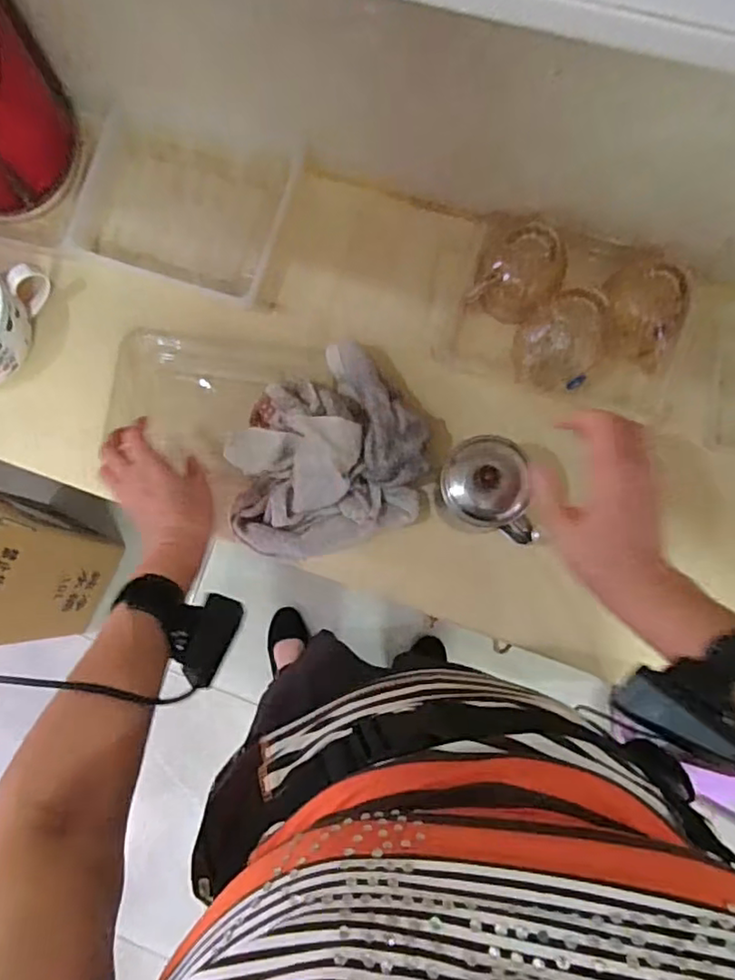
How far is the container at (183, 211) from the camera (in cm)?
67.0
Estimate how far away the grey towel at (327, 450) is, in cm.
60.0
